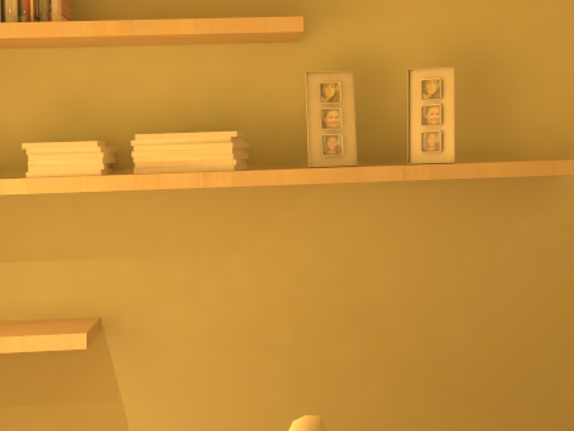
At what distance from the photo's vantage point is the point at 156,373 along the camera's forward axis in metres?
3.37

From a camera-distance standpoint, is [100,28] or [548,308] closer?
[100,28]

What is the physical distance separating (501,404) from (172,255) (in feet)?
3.41

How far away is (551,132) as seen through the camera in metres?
3.37

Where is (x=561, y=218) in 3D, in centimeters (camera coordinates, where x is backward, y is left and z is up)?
(-338, -80, -1)

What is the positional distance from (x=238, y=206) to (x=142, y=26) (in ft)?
2.03

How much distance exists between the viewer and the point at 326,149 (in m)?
3.18

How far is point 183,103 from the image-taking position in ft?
10.9

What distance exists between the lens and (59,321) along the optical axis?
3296 mm

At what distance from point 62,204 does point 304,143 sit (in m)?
0.70

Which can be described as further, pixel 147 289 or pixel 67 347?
pixel 147 289

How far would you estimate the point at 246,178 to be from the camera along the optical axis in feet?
10.00

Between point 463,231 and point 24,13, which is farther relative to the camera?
point 463,231

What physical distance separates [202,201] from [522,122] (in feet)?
3.13

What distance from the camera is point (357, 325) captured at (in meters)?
3.38

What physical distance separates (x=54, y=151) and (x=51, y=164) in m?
0.03

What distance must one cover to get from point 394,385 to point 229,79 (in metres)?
1.00

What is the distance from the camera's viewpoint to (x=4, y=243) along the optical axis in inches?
131

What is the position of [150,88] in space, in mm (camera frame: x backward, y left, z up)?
(-3323, 388, 361)

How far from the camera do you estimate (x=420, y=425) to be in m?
3.40

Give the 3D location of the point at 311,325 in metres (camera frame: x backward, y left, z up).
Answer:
(-3.38, -0.07, -0.31)
